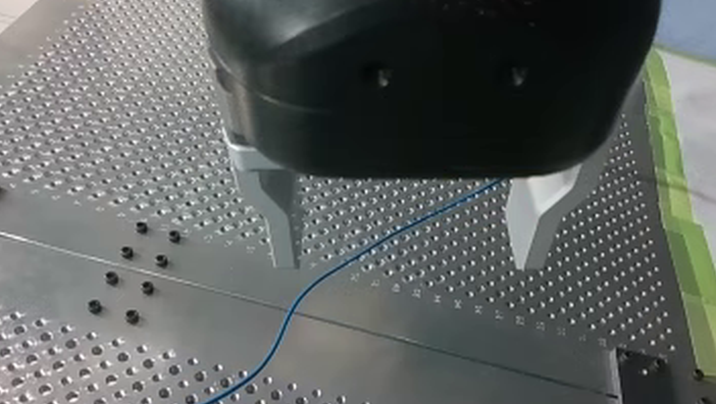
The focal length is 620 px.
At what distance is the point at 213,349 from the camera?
19.20 inches

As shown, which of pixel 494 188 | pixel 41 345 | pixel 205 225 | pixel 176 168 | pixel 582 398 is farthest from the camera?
pixel 494 188

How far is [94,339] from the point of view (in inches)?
18.69

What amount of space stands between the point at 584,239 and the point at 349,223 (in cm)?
25.9

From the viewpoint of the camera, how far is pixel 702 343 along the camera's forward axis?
1.956 ft

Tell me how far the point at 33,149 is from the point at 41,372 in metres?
0.244

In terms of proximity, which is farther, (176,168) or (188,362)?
(176,168)

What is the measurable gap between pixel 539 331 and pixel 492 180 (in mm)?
195

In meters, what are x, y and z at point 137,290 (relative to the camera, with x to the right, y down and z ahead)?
(-0.183, 0.074, 0.512)

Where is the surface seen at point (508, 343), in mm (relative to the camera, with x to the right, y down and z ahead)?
(135, 127, 551)

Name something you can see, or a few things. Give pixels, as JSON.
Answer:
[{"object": "thin blue cable", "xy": [313, 286]}]

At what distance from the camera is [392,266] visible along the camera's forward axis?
0.588 meters

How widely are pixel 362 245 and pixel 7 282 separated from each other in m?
0.303

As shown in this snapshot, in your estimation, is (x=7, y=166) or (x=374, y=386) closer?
(x=374, y=386)

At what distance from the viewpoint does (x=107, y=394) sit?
44.6cm

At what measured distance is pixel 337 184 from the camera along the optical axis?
651 mm

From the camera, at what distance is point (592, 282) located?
625 millimetres

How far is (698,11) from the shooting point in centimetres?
119.1
